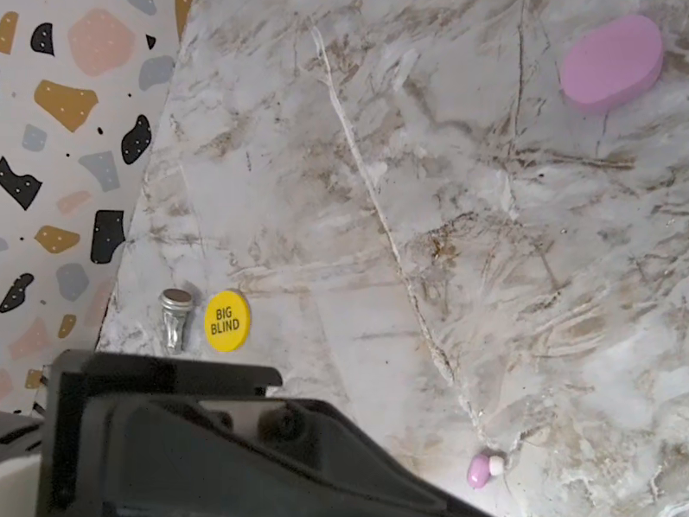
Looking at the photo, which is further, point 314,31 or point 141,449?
point 314,31

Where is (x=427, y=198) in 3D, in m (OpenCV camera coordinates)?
(0.063, -0.039, 0.432)

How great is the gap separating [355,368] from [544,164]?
19.5 cm

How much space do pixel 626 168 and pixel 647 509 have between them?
0.197 m

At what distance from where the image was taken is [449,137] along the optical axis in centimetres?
43.0

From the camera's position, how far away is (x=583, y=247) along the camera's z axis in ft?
1.181

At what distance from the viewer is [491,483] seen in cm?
36.8

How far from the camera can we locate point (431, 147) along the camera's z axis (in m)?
0.437

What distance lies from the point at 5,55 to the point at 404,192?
1.225 ft

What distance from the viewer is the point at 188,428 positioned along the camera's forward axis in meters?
0.120

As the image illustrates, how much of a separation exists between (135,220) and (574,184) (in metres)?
0.427

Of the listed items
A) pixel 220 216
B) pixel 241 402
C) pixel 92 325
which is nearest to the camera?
pixel 241 402

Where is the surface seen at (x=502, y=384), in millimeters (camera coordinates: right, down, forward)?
(108, 80, 375)

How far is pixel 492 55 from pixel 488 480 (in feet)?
0.900

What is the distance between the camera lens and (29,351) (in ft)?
2.155

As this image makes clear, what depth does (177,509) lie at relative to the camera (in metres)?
0.117

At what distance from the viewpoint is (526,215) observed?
38.7cm

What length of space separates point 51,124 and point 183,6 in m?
0.178

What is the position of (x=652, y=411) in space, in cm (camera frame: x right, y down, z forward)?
(18.6, 8.5, 31.9)

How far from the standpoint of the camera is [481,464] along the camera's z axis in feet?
1.190

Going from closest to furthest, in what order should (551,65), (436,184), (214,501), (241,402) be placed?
(214,501)
(241,402)
(551,65)
(436,184)

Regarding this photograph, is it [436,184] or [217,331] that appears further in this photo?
[217,331]

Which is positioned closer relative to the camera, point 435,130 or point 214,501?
point 214,501
